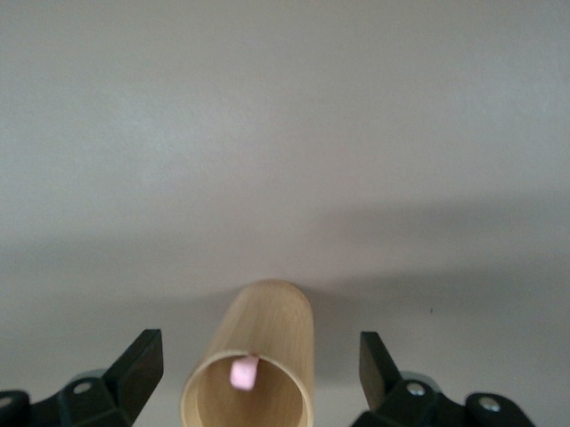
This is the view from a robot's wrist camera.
- the chopstick_width: 1.4 cm
- depth of the chopstick: 19.2 cm
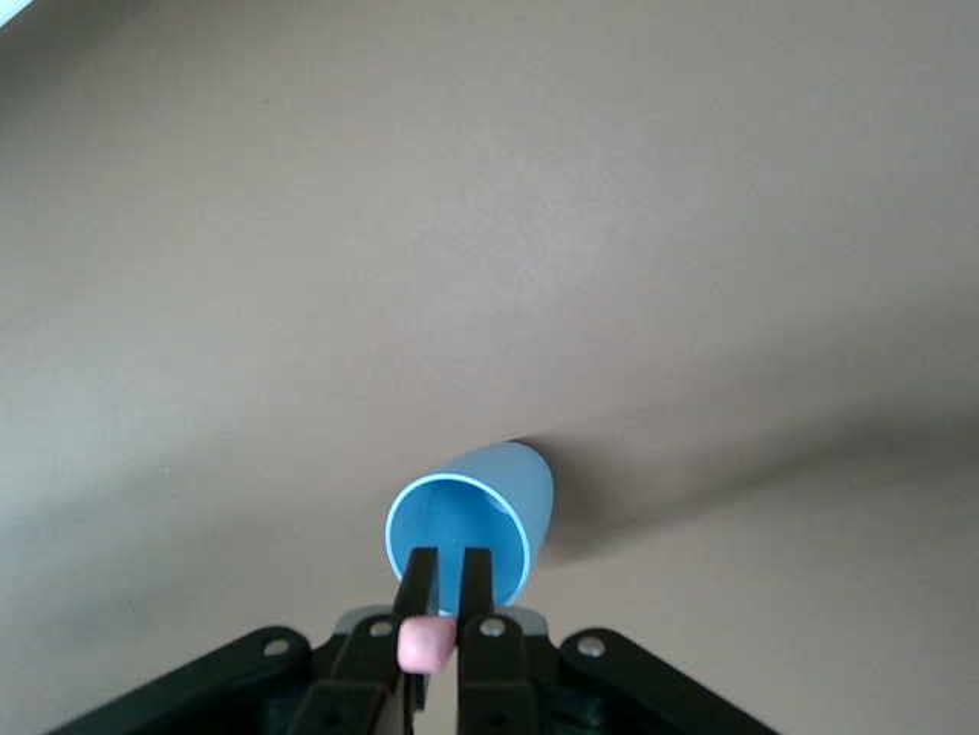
- depth of the chopstick: 11.4 cm
